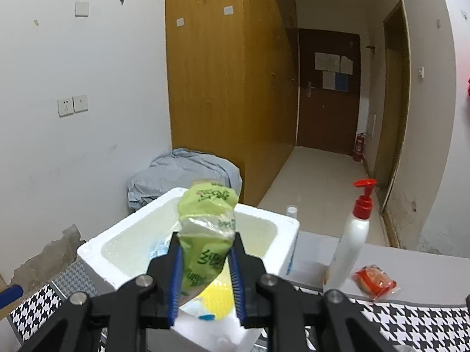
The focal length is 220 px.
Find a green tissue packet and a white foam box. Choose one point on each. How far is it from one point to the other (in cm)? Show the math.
Green tissue packet: pixel (205, 236), depth ≈ 11.1 cm
White foam box: pixel (208, 351), depth ≈ 11.3 cm
Gap across the image ≈ 8.4 cm
Depth gap = 11.3 − 11.1 = 0.2 cm
Total distance = √(gap across the image² + depth gap²) = √(8.4² + 0.2²) = 8.4 cm
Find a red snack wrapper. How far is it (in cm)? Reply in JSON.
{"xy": [370, 278], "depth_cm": 28.1}
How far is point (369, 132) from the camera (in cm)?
258.3
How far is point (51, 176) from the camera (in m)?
0.89
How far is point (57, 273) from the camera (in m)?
0.96
